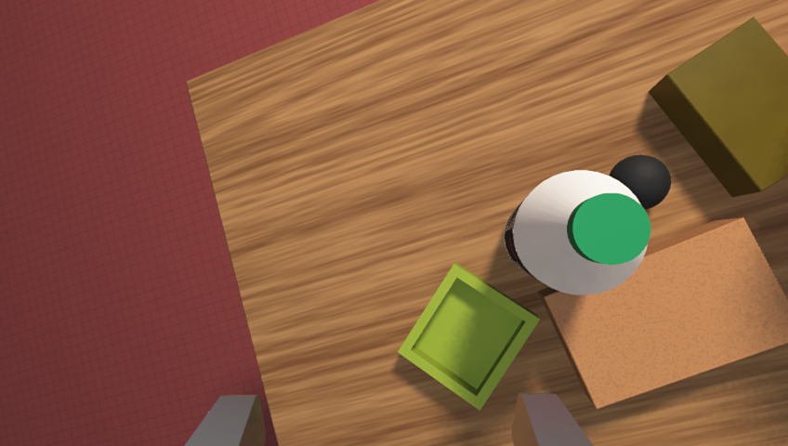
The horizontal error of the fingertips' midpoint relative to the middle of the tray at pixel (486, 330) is 3.9 centimetres.
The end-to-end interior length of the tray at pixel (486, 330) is 7.2 centimetres.
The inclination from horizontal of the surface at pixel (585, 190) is 61 deg.
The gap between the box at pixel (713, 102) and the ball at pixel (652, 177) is 3.5 centimetres.
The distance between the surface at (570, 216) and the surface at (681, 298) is 17.8 centimetres.
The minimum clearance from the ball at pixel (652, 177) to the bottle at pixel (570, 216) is 2.2 centimetres.
